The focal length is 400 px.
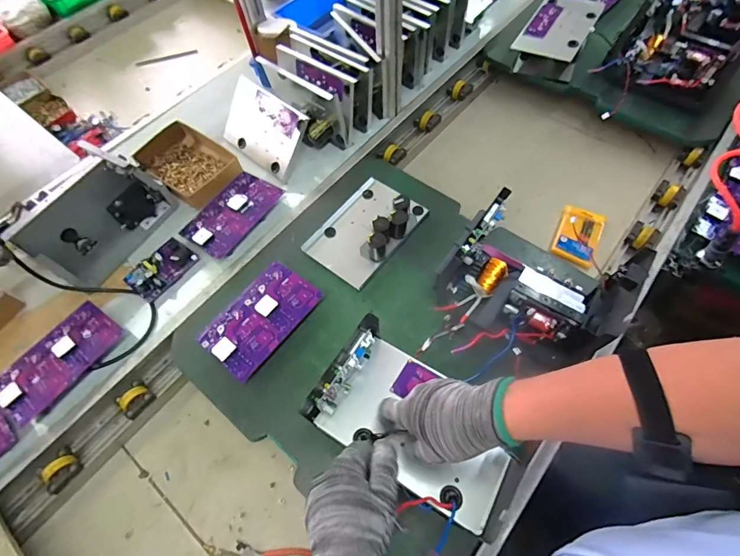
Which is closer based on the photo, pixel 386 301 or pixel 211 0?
pixel 386 301

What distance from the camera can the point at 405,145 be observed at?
1000mm

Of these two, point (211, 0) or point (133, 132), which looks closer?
point (133, 132)

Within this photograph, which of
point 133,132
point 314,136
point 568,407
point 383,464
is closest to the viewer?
point 568,407

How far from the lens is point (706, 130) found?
88.3 centimetres

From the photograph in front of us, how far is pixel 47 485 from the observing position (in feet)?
2.091

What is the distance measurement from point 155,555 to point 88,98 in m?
1.268

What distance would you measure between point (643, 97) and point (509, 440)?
0.950m

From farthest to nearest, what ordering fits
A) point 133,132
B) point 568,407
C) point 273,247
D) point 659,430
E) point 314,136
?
point 133,132, point 314,136, point 273,247, point 568,407, point 659,430

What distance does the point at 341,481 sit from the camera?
371 mm

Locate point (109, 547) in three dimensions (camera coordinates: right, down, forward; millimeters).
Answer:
(-414, 427, 631)

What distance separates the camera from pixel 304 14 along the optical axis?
1.159 metres

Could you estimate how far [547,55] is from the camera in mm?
968

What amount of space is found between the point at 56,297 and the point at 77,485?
337mm

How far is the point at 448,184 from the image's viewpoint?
3.225ft

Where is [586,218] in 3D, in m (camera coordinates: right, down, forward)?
(0.481, -0.132, 0.884)

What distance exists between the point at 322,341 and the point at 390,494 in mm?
340

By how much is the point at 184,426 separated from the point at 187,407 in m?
0.034

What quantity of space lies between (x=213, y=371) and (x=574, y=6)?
120.6cm

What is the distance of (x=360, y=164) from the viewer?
2.926ft

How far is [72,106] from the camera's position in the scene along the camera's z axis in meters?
1.196

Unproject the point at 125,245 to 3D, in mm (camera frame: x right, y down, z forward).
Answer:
(-509, -68, 827)
